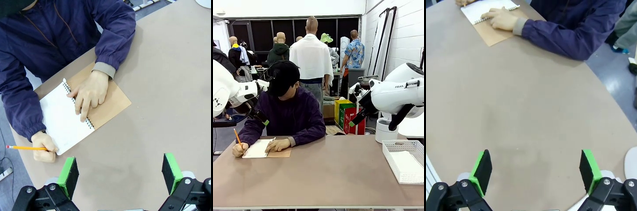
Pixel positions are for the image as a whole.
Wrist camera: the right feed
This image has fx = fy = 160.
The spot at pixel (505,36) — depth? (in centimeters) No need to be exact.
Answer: 53cm
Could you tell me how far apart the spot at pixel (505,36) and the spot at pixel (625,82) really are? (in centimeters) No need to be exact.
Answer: 168cm
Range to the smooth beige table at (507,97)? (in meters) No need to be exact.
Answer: 0.45m
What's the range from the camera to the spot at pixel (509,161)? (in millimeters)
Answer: 396mm
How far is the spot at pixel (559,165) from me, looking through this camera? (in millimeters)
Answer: 412mm
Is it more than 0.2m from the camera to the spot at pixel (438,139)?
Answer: yes
